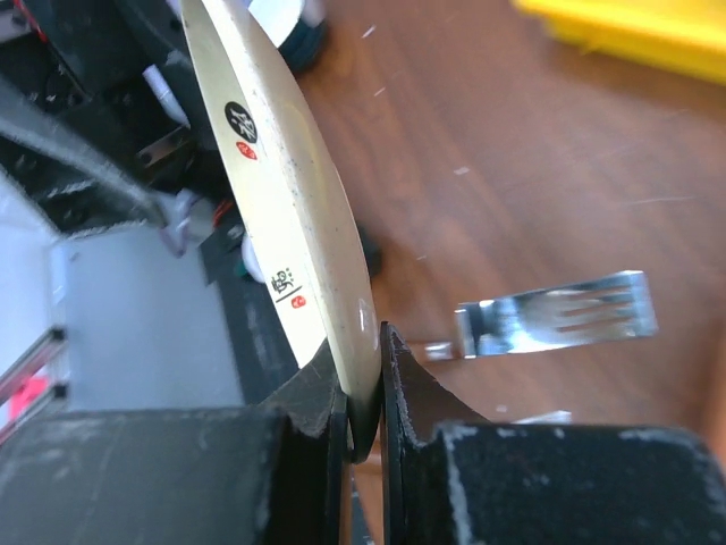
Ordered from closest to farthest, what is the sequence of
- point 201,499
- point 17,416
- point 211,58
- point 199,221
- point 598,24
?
1. point 201,499
2. point 211,58
3. point 598,24
4. point 199,221
5. point 17,416

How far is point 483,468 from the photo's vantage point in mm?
31

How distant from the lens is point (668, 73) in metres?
0.332

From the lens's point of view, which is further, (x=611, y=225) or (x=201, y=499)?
(x=611, y=225)

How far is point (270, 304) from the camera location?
51.6cm

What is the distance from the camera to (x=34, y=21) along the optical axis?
0.210 m

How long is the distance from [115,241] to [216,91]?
70.9 centimetres

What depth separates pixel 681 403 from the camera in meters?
0.290

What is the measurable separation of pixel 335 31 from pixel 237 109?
1.485 feet

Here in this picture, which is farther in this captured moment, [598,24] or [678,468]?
[598,24]

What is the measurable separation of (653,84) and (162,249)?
2.076 ft

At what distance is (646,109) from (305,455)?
391 millimetres

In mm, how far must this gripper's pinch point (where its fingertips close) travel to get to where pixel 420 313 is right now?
267

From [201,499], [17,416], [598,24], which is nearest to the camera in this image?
[201,499]

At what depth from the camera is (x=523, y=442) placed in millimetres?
33

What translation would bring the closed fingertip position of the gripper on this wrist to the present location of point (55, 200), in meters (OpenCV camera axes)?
(-0.154, -0.057, 0.067)

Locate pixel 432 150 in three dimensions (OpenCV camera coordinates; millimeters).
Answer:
(59, -126, 438)

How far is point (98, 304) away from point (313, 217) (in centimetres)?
80.1

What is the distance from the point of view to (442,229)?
1.362 feet

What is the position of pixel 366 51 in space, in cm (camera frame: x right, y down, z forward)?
(-0.6, -26.4, 51.5)

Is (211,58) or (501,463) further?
(211,58)

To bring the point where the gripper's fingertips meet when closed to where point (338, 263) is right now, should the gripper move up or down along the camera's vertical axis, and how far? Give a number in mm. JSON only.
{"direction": "up", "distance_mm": 21}

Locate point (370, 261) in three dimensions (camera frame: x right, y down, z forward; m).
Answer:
(-0.002, -0.017, 0.435)

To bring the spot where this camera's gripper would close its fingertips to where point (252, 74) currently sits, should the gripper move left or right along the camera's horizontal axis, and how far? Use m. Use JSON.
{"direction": "left", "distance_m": 0.021}

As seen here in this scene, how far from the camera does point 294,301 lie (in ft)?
0.679

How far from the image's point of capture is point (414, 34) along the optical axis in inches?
18.91

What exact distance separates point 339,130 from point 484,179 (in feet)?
0.652
